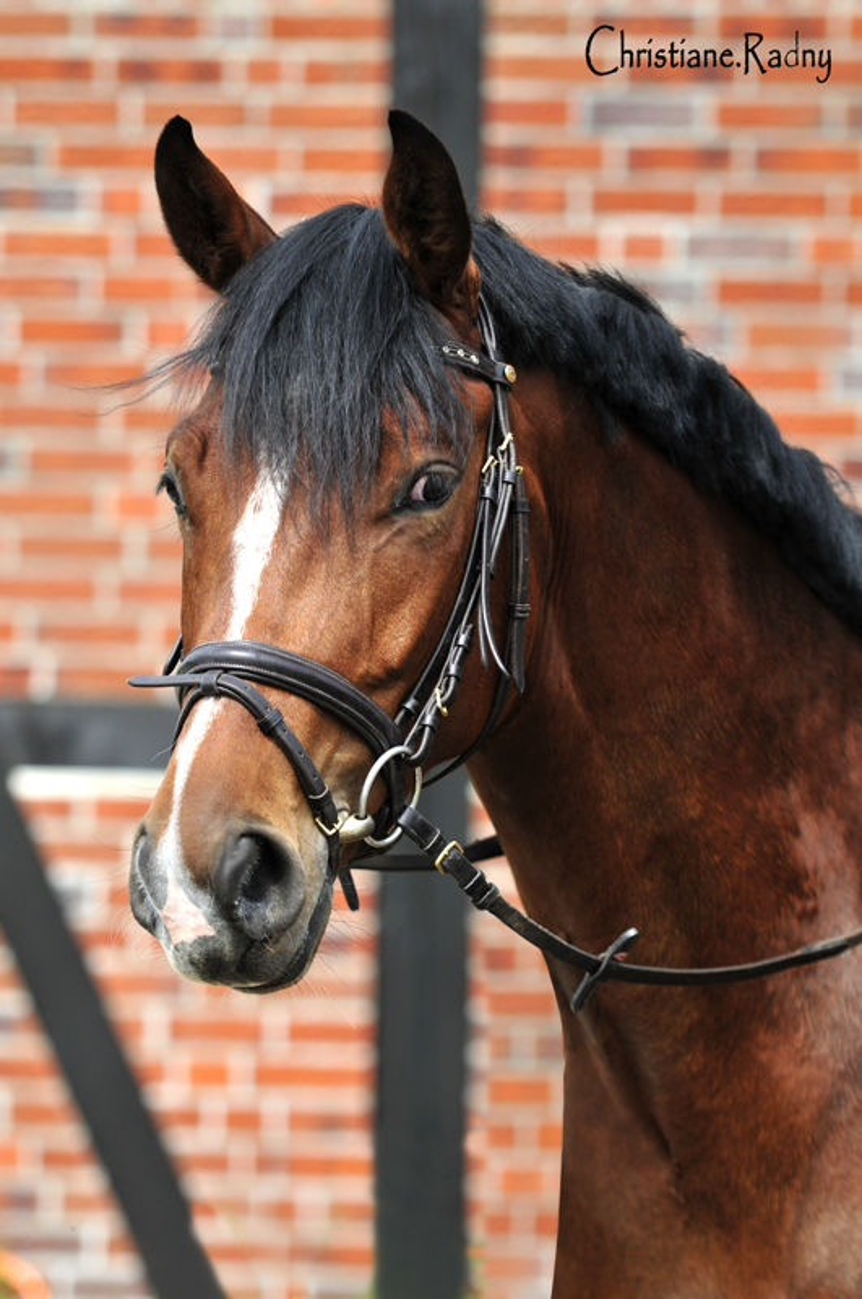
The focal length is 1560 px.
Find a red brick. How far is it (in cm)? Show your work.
Location: (328, 28)
Endpoints: (270, 28), (388, 28)
Size in the image = 388 − 270 = 118 px
True size ≈ 22.0 cm
Distance = focal length × true size ÷ size in the image = 1560 × 22.0 ÷ 118 = 290.8 cm
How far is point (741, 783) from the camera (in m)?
1.889
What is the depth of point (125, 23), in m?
2.906
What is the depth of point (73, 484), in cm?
291.8
